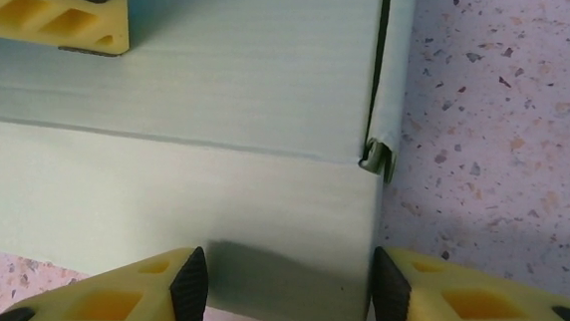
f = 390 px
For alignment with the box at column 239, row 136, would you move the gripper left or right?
Left.

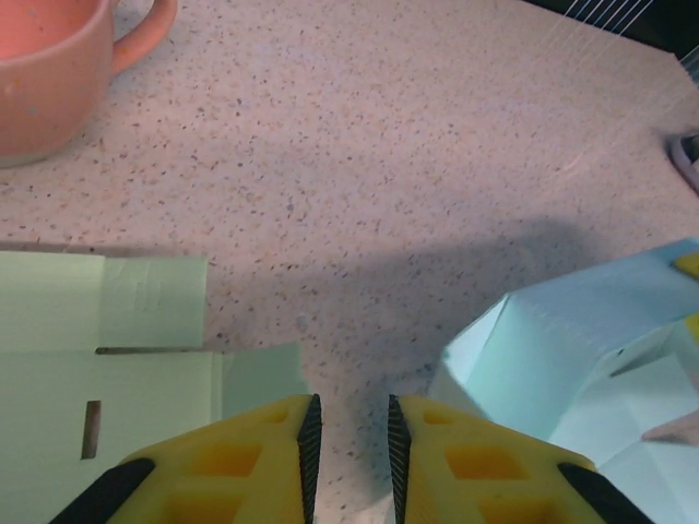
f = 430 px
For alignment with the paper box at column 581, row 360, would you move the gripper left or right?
Right.

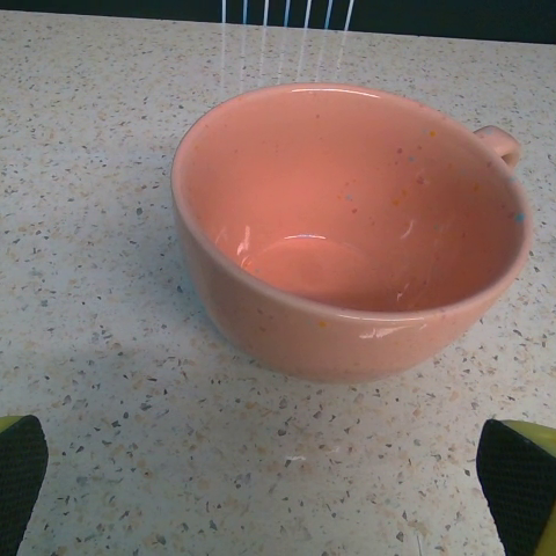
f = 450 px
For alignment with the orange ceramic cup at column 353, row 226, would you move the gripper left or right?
Right.

